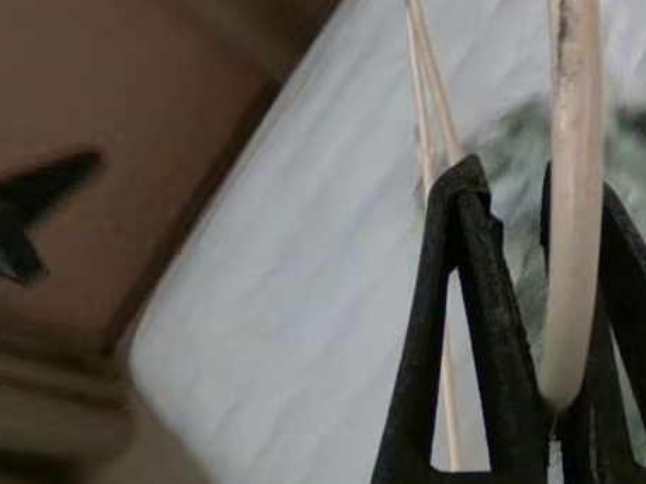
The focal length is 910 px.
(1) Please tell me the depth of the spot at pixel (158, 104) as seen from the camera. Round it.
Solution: 192 centimetres
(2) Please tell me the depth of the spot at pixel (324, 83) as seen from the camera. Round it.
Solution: 104 centimetres
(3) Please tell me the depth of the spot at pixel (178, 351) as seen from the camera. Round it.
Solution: 104 centimetres
